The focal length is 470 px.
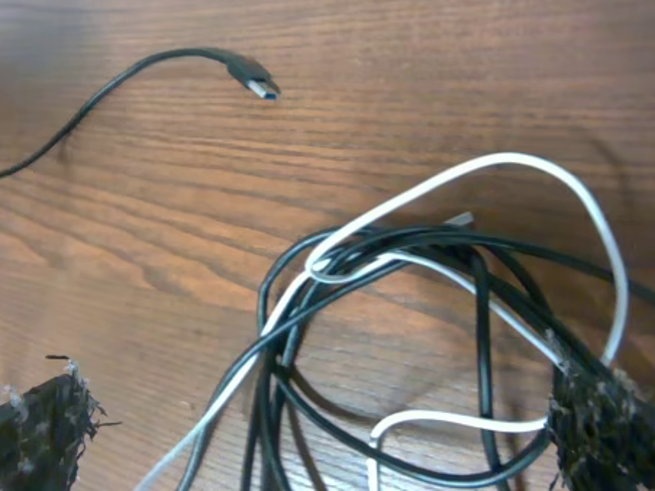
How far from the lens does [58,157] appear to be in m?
0.317

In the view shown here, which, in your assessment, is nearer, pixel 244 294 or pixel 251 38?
pixel 244 294

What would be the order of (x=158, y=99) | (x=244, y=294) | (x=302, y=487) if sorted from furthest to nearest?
1. (x=158, y=99)
2. (x=244, y=294)
3. (x=302, y=487)

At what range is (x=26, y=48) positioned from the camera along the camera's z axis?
36.4cm

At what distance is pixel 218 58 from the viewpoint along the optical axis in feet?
0.927

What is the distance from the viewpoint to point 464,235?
0.197m

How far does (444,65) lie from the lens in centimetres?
23.4

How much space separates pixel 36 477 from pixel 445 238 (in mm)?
160

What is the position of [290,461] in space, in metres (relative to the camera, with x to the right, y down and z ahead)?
(-0.017, 0.097, 0.210)

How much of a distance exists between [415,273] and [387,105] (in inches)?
3.47

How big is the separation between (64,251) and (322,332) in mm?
184

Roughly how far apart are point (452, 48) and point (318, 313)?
0.146 meters

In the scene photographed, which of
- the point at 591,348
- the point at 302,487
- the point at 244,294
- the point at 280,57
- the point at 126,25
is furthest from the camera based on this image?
the point at 126,25

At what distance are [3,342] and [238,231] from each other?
0.589 ft

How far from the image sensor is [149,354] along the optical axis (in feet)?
0.820

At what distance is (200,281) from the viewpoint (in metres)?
0.251

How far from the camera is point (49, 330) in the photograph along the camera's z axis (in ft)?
0.916

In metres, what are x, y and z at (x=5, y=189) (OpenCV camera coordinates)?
(-0.234, -0.041, 0.329)

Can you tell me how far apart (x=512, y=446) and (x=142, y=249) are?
0.698 ft

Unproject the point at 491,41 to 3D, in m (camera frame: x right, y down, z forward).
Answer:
(0.079, -0.098, 0.229)

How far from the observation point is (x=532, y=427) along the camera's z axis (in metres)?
0.178

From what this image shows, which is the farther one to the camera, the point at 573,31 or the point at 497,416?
the point at 573,31

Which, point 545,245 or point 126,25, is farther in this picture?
point 126,25
